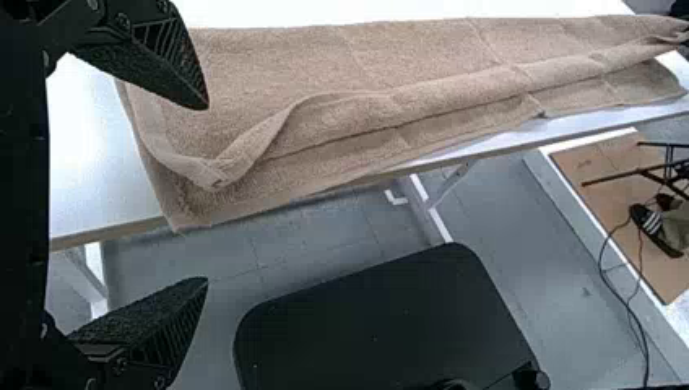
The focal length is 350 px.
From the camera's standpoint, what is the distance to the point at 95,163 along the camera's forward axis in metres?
0.209

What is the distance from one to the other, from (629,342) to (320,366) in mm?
1344

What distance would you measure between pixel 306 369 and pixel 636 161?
2.026m

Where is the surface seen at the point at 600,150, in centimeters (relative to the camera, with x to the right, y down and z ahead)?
(128.3, -21.7, 174.9)

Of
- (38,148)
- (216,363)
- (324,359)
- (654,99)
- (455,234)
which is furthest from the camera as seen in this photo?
(455,234)

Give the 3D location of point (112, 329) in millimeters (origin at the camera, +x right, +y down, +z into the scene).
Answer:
(-85, 50, 128)

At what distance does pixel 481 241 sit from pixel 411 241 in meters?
0.314

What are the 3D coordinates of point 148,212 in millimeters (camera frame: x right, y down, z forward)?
(-115, 11, 205)

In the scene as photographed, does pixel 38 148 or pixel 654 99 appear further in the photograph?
pixel 654 99

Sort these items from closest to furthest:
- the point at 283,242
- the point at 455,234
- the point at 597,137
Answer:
the point at 283,242
the point at 455,234
the point at 597,137

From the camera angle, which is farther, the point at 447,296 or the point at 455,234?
the point at 455,234

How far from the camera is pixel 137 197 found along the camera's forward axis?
207 millimetres

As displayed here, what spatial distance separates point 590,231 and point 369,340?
50.62 inches

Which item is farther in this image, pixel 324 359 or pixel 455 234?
pixel 455 234

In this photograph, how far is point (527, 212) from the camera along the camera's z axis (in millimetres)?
1520

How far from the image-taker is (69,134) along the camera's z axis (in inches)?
8.41

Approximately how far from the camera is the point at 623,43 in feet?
1.793

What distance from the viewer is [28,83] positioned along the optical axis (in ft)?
0.303

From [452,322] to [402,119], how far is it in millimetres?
585

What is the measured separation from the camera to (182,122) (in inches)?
9.46

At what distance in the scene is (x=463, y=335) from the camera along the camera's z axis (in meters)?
0.737

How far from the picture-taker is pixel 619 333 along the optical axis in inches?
52.28

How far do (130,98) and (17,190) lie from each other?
16.0cm
